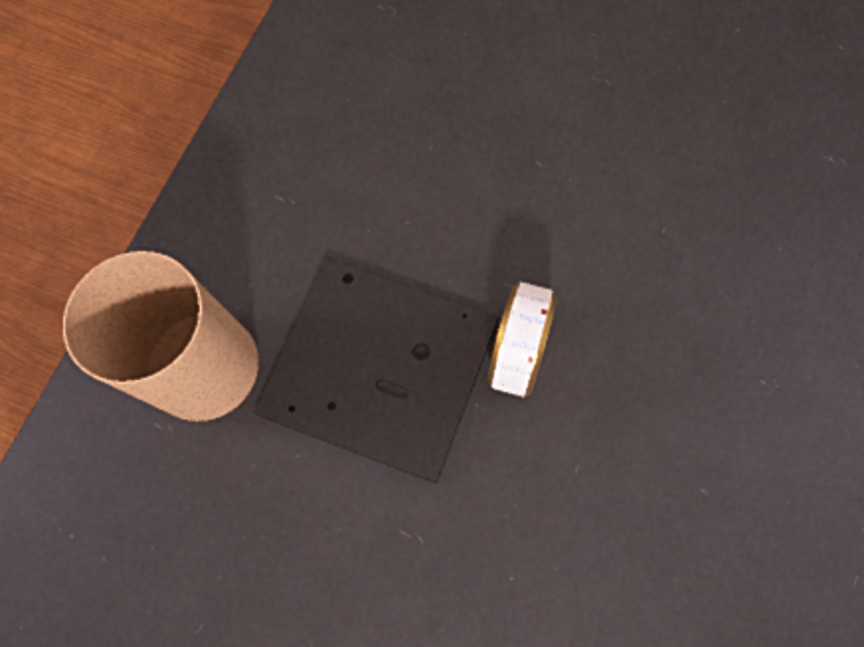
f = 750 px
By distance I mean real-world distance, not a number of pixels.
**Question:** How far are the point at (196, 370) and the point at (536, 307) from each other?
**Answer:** about 24 centimetres

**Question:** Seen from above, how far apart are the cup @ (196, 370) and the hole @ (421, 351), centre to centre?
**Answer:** about 18 centimetres

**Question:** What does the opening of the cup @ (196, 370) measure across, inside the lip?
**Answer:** about 9 centimetres

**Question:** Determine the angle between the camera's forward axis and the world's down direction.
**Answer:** about 18°

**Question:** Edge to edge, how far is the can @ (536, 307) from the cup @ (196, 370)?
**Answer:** about 19 centimetres

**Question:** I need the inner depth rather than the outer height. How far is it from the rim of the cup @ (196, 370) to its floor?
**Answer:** about 13 centimetres

